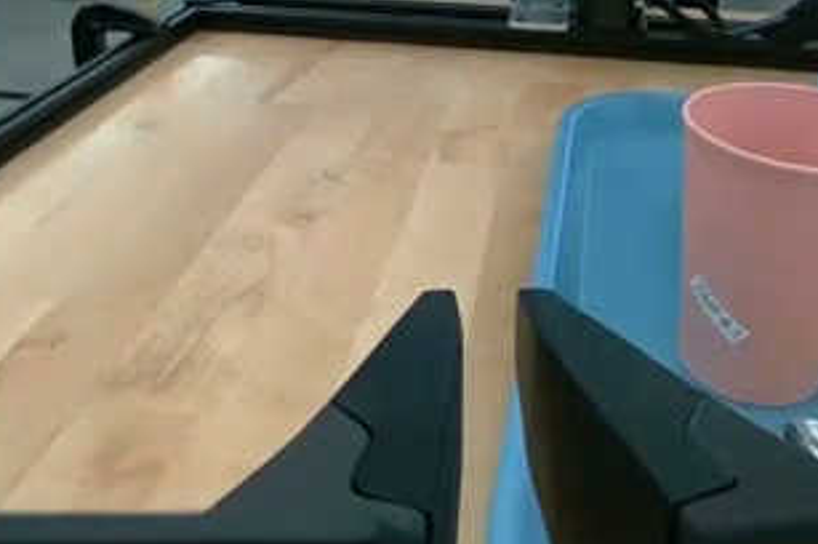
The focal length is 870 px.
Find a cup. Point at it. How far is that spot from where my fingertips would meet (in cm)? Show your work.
Where the fingertips would meet: at (479, 318), depth: about 11.0 cm
Cup: at (803, 172), depth: about 28.2 cm
Forward = object depth - fingertip depth = 28.2 - 11.0 = 17.2 cm
Right of the fingertips: about 12.2 cm
Down from the fingertips: about -1.8 cm
Distance = sqrt(forward^2 + right^2 + down^2) = sqrt(17.2^2 + 12.2^2 + (-1.8)^2) = 21.2 cm
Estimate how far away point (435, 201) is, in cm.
49.9
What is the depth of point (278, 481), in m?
0.06
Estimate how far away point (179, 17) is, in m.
0.77
